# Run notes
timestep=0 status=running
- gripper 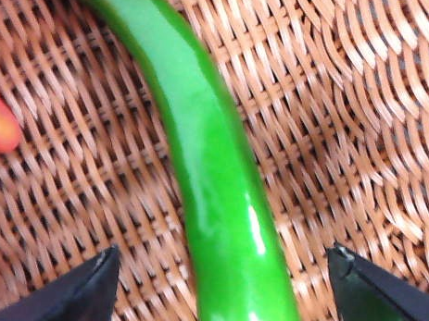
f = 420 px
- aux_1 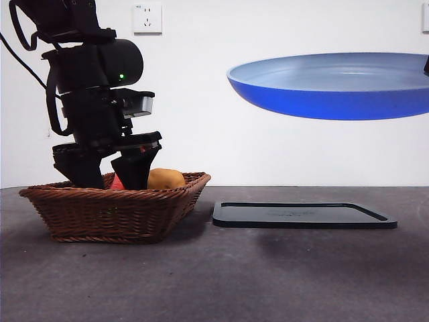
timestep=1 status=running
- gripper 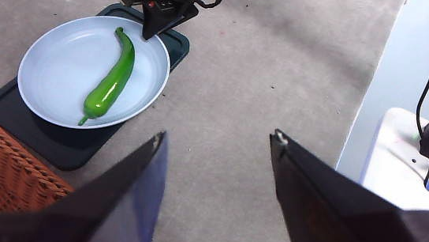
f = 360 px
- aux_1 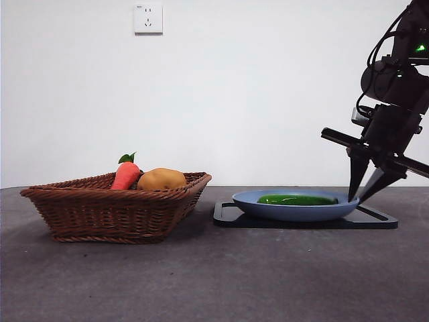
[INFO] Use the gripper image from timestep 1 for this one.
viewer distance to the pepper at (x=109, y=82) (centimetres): 49.4
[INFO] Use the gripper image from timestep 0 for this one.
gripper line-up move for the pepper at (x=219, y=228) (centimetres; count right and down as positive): (-0.2, -1.2)
